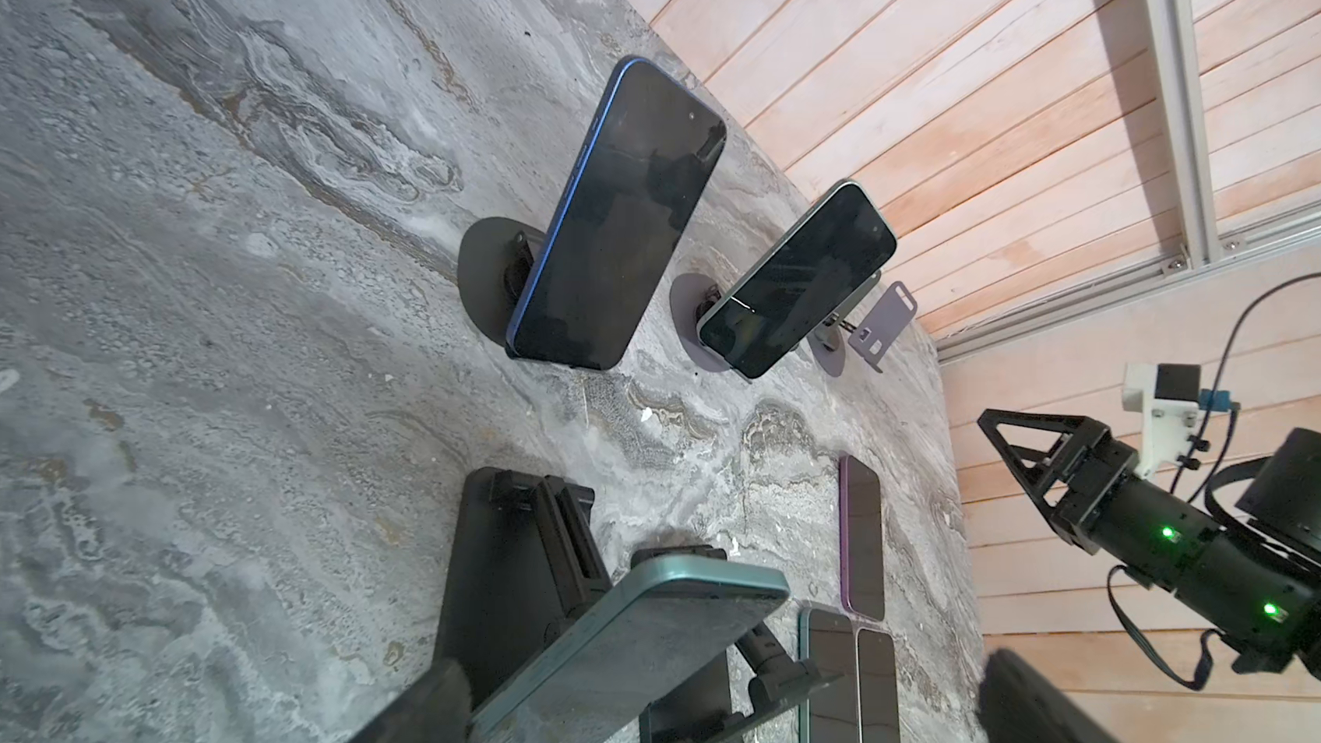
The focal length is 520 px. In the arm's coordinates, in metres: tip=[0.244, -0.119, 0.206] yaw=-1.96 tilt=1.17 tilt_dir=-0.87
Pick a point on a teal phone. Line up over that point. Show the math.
Teal phone: pixel (683, 605)
Going straight down, the gripper lands at: (373, 679)
Offset right in the image ~ 0.042 m
Offset up in the image ~ 0.018 m
Image right, in the arm's axes = (cos(yaw), sin(yaw)) = (cos(-1.96), sin(-1.96)) = (-0.379, -0.925)
Image up, in the arm's axes = (-sin(yaw), cos(yaw)) = (0.925, -0.379)
Move = offset right * image right + offset up * image up = 0.042 * (-0.379, -0.925) + 0.018 * (0.925, -0.379) = (0.001, -0.046) m
Goal = tip + move = (0.244, -0.119) + (0.001, -0.046) = (0.245, -0.165) m
Length of the move = sqrt(0.001**2 + (-0.046)**2) = 0.046 m
Lined up to begin with (within 0.02 m)? 0.046 >= 0.02, so no
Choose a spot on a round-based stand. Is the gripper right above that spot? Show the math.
Round-based stand: pixel (693, 290)
Going straight down, the gripper lands at: (373, 679)
Offset right in the image ~ 0.159 m
Offset up in the image ~ 0.263 m
Image right, in the arm's axes = (cos(yaw), sin(yaw)) = (cos(-1.96), sin(-1.96)) = (-0.379, -0.925)
Image up, in the arm's axes = (-sin(yaw), cos(yaw)) = (0.925, -0.379)
Move = offset right * image right + offset up * image up = 0.159 * (-0.379, -0.925) + 0.263 * (0.925, -0.379) = (0.183, -0.247) m
Goal = tip + move = (0.244, -0.119) + (0.183, -0.247) = (0.427, -0.366) m
Length of the move = sqrt(0.183**2 + (-0.247)**2) = 0.307 m
Lined up (within 0.02 m)? 0.307 >= 0.02, so no
